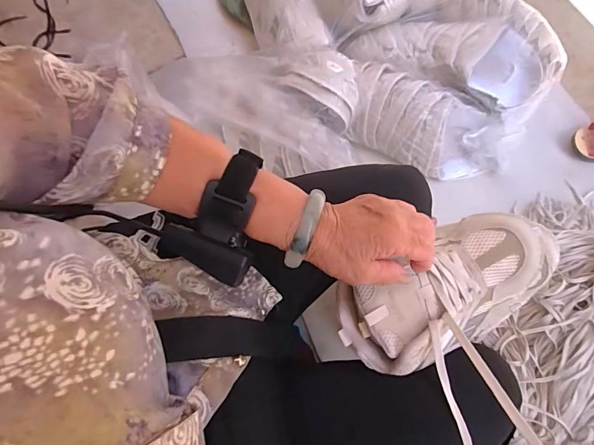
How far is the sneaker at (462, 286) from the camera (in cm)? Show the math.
Edges: (345, 345), (547, 229)
Physical size across the line of sight ≈ 24.3 cm
Size in pixels = sqrt((547 - 345)^2 + (345 - 229)^2) = 233 px
Focal length ≈ 400 px
Depth = focal length * physical size / size in pixels = 400 * 24.3 / 233 = 41.7 cm
